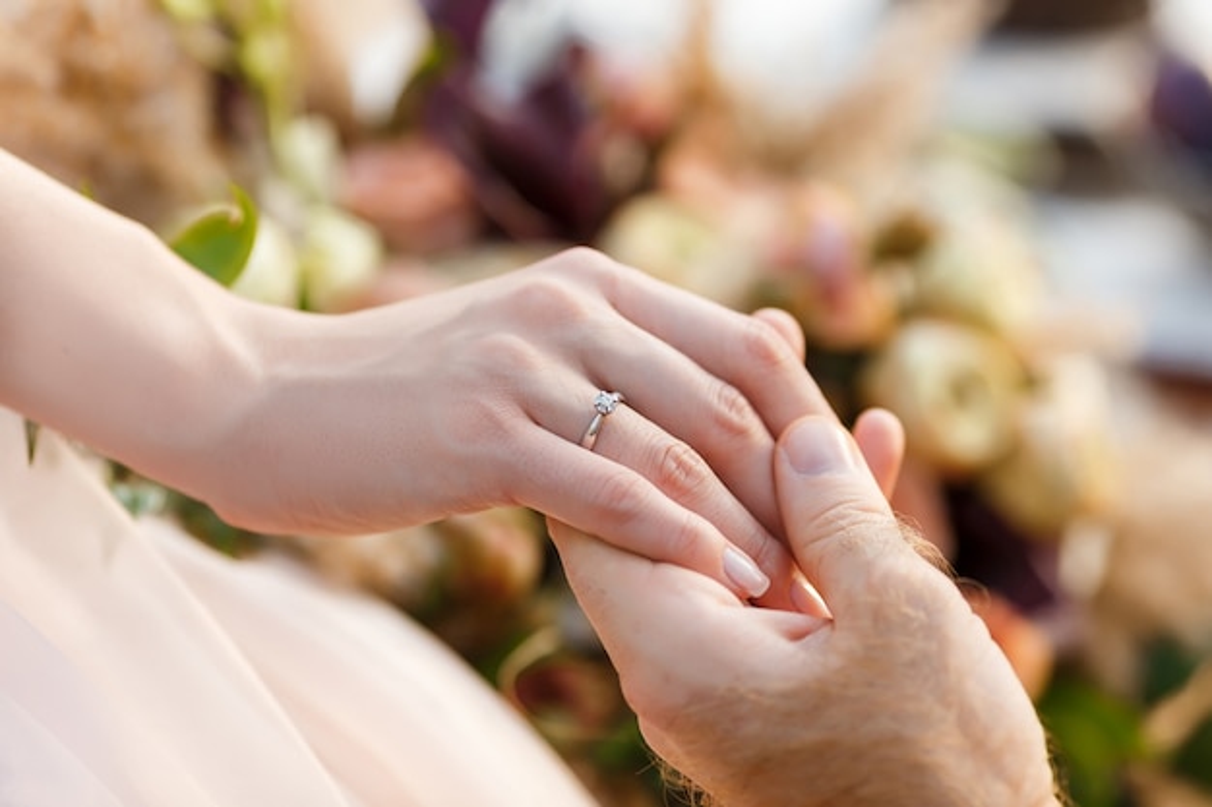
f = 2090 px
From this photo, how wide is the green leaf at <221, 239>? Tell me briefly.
2.1 cm or so.

